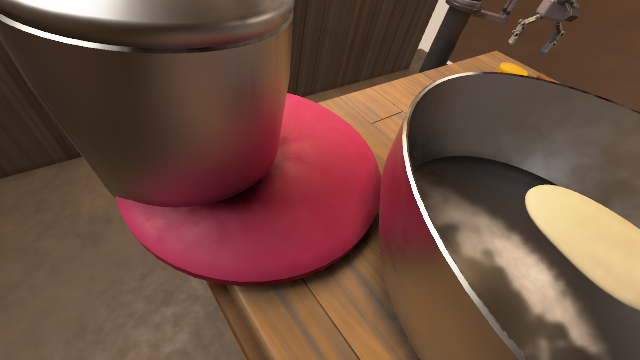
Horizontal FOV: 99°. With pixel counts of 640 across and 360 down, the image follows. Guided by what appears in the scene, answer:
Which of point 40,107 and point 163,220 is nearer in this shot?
point 163,220

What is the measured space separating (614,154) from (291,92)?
69.56 inches

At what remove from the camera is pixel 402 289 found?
355 millimetres

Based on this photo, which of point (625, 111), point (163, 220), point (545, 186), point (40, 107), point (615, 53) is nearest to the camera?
point (163, 220)

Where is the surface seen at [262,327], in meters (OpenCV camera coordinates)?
(-0.082, 0.211, 0.396)

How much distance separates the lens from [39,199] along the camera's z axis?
48.90 inches

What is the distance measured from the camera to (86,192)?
1.305m

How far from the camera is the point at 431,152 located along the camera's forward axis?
0.684 metres

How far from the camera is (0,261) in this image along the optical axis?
1.055m

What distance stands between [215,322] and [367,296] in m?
0.837

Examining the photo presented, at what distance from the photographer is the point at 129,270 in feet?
3.656

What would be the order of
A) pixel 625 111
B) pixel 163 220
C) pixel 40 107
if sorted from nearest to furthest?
1. pixel 163 220
2. pixel 625 111
3. pixel 40 107

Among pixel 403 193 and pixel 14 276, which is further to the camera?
pixel 14 276

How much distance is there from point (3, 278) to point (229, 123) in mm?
1314

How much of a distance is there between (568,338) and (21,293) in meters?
1.592

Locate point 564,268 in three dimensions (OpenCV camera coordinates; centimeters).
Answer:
(48.6, 17.6, 54.9)

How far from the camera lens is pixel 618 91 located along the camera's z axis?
7.377ft

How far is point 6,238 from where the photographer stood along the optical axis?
1.112 metres

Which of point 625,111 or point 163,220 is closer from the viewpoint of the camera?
point 163,220

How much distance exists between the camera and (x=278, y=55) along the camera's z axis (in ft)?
1.206

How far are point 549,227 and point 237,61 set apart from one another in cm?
50.3

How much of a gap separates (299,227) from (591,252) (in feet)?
1.417

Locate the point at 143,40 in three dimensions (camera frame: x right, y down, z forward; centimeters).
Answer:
(-16.3, -12.9, 25.5)
